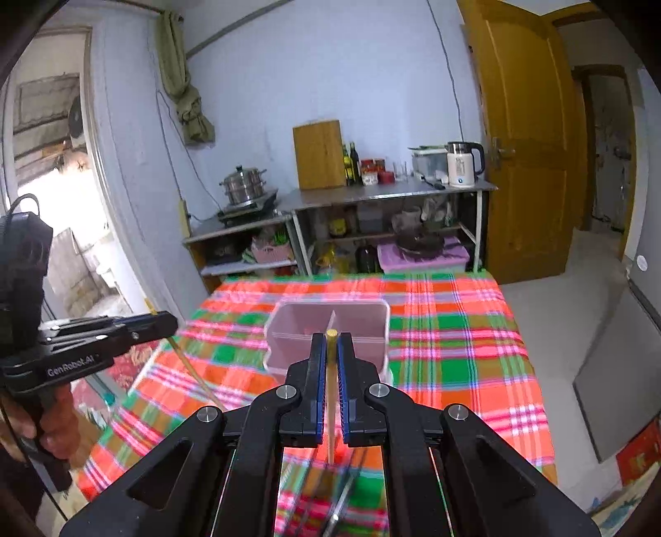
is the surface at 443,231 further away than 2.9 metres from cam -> nope
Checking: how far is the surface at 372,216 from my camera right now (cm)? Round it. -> 159 centimetres from the camera.
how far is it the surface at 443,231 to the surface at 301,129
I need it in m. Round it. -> 1.14 metres or so.
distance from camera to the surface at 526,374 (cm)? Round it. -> Estimated at 28 centimetres.
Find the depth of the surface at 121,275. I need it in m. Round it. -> It's about 1.48 metres away.
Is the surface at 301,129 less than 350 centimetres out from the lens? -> yep
